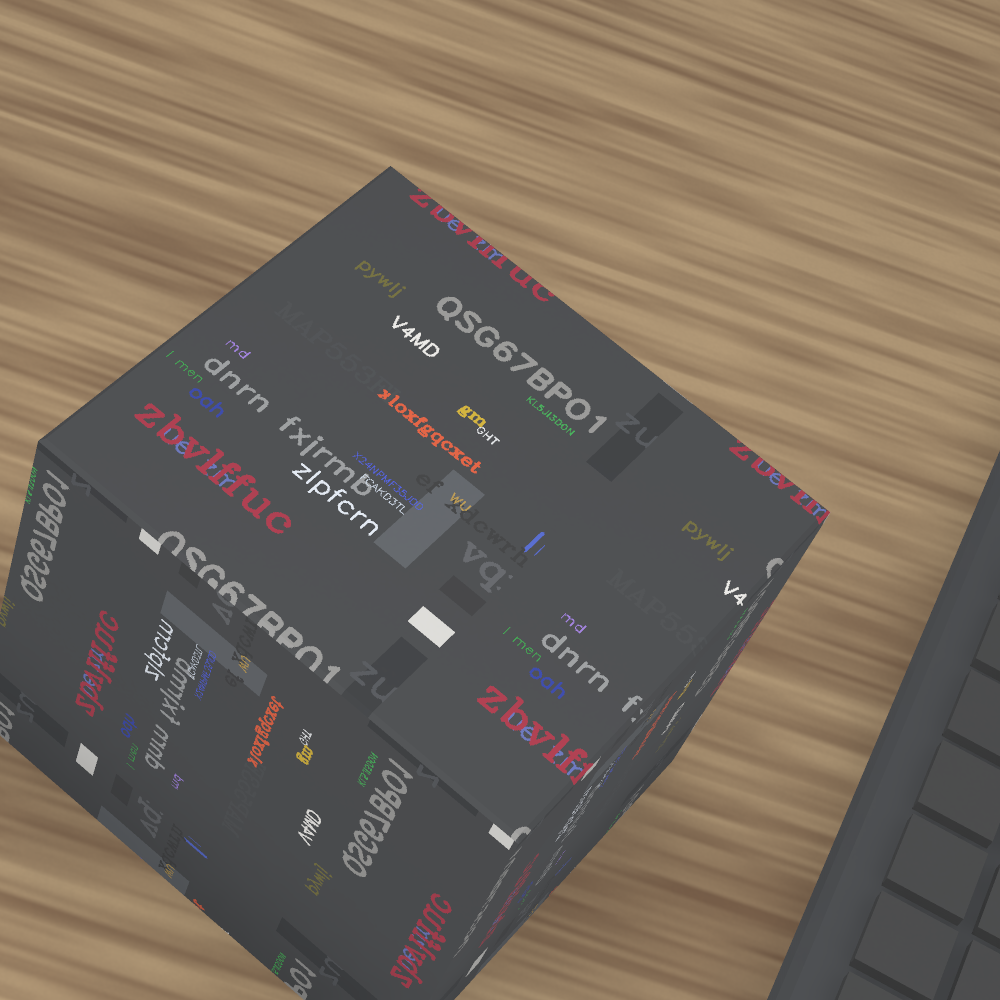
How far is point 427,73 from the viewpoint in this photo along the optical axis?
62.2cm

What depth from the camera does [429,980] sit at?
0.452 meters

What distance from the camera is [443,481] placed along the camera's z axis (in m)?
0.446

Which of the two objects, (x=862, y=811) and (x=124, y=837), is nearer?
(x=124, y=837)

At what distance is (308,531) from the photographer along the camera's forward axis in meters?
0.433

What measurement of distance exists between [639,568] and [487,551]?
0.026 metres

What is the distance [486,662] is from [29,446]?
145mm

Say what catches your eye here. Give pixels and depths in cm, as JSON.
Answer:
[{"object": "box", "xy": [381, 598], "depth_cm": 43.0}]

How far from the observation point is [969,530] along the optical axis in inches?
22.76

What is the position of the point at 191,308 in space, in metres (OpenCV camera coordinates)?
(-0.064, -0.039, 0.566)

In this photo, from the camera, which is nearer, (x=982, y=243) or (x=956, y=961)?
(x=956, y=961)

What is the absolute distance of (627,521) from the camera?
1.480ft

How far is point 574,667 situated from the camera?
1.417 ft

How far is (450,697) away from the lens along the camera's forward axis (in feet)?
1.387

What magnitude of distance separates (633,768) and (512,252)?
0.515 feet

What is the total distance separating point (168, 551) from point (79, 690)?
5.4 cm

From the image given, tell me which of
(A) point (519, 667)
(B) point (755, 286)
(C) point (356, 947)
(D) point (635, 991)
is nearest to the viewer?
(A) point (519, 667)

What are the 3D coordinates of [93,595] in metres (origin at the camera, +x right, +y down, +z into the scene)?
(-0.066, 0.016, 0.448)
